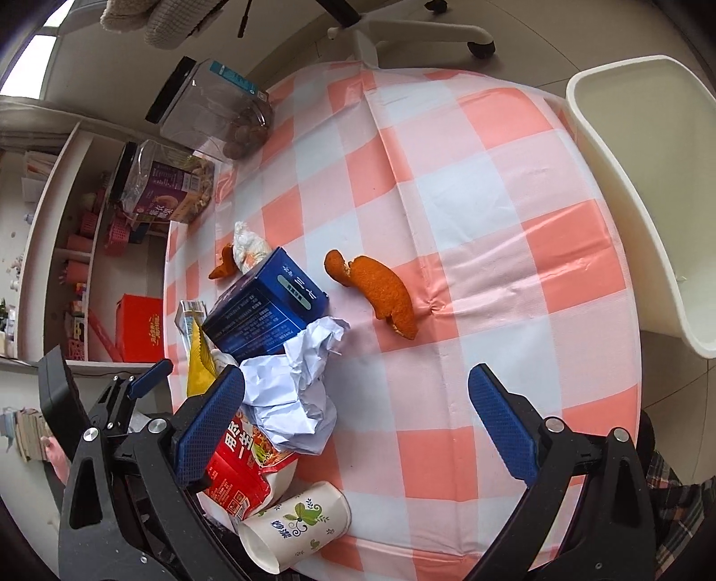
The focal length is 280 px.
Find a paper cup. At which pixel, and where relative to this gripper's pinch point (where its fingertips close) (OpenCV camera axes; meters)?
(296, 523), offset (-0.047, 0.136, 0.018)

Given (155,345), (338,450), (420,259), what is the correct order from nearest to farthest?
1. (420,259)
2. (338,450)
3. (155,345)

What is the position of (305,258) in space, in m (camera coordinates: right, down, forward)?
(-0.045, -0.029, 0.234)

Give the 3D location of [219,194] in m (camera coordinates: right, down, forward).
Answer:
(-0.193, -0.137, 0.334)

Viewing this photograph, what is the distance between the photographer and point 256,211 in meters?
0.283

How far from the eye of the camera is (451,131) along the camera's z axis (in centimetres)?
16.8

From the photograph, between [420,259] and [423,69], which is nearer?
[420,259]

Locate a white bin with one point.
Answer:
(649,188)

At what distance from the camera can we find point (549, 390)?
0.121m

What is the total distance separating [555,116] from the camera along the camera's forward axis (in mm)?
128

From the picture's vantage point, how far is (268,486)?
0.546 feet

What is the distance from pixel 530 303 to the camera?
13.4 centimetres

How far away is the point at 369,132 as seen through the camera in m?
0.206

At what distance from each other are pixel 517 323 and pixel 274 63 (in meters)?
1.259

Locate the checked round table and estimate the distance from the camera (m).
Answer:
(470, 188), 0.159 m

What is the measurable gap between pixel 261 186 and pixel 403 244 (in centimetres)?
19.6

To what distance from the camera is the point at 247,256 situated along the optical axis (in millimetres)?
241

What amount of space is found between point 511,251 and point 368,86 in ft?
0.658

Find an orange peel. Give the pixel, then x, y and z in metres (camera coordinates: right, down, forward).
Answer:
[381, 291], at (0.014, -0.001, 0.163)

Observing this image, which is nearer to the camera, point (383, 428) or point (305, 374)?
point (305, 374)

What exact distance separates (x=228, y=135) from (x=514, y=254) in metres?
0.340
